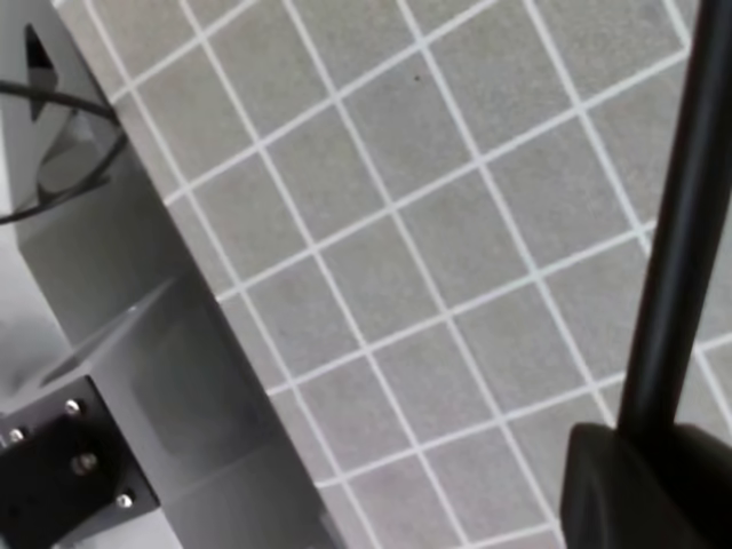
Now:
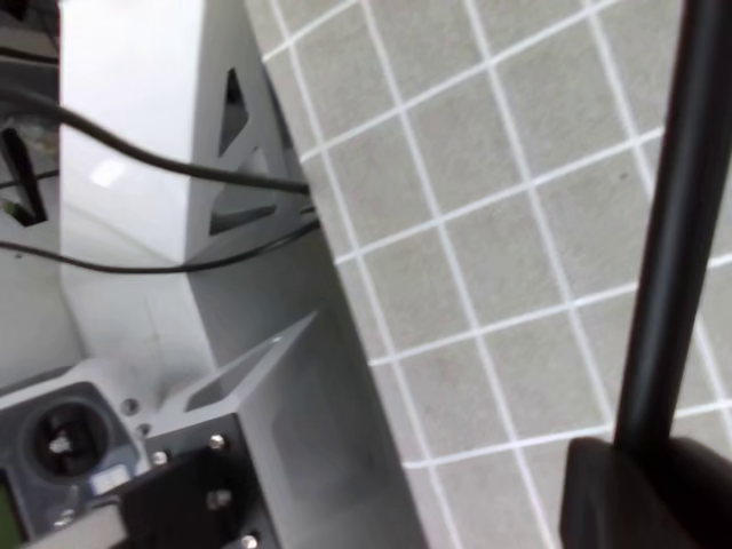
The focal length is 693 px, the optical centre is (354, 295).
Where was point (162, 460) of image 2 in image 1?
[19, 437]
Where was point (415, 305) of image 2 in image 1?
[250, 233]
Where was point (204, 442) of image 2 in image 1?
[59, 410]
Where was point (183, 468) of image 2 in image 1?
[41, 438]
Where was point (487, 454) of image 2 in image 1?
[340, 363]
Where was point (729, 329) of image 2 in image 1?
[526, 204]
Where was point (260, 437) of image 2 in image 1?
[119, 396]
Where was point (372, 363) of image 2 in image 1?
[220, 297]
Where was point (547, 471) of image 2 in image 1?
[395, 367]
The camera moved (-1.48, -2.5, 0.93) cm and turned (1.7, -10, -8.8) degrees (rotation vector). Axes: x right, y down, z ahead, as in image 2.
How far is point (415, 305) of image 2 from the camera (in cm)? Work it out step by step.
Match in image 1: (250, 233)
Lens distortion: small
Without the rotation = (250, 233) rotated by (-1.7, 10, 8.8) degrees = (380, 248)
Parallax in y = 248 - 305 = -57 px
Pixels from centre = 248 - 295 = -47 px
Depth = (focal length · move down - pixels from centre · move ahead) / parallax = (693 · (-2.5) - (-47) · 0.93) / (-57) = (-1732.5 - (-43.71)) / (-57) = -1688.79 / (-57) = 29.6 cm
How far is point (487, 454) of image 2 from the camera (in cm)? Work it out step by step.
Match in image 1: (340, 363)
Lens distortion: small
Without the rotation = (340, 363) rotated by (-1.7, 10, 8.8) degrees = (449, 391)
Parallax in y = 391 - 454 = -63 px
Pixels from centre = 391 - 295 = 96 px
Depth = (focal length · move down - pixels from centre · move ahead) / parallax = (693 · (-2.5) - 96 · 0.93) / (-63) = (-1732.5 - 89.28) / (-63) = -1821.78 / (-63) = 28.9 cm
